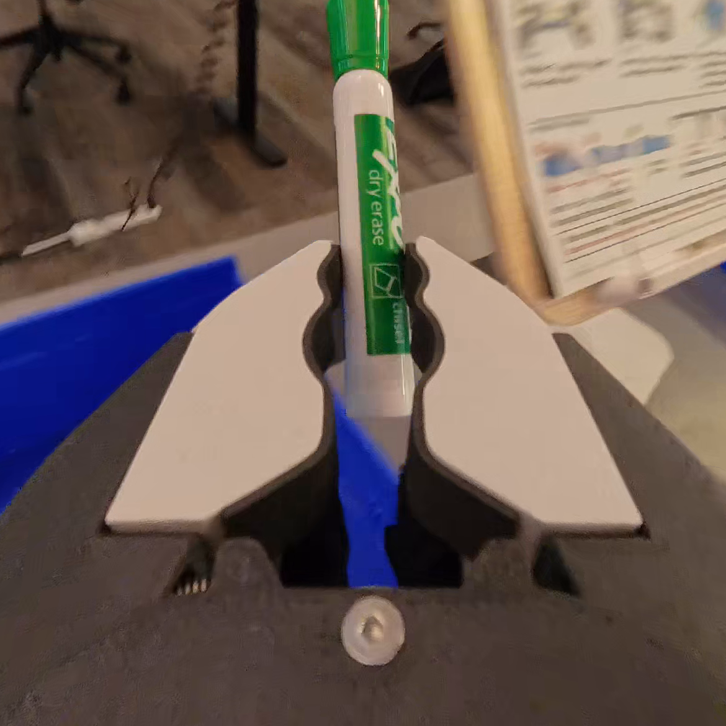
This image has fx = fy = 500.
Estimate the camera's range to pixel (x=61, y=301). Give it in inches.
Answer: 16.9 in
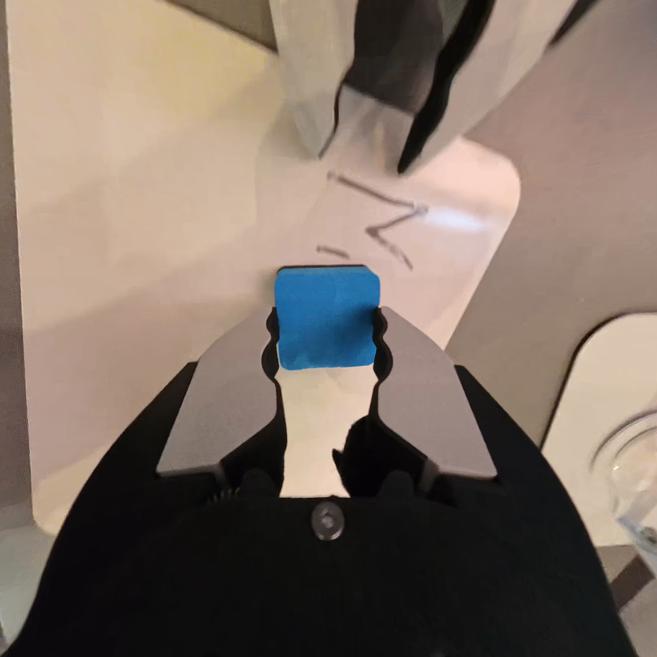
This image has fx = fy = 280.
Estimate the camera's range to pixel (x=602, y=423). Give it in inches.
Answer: 7.9 in
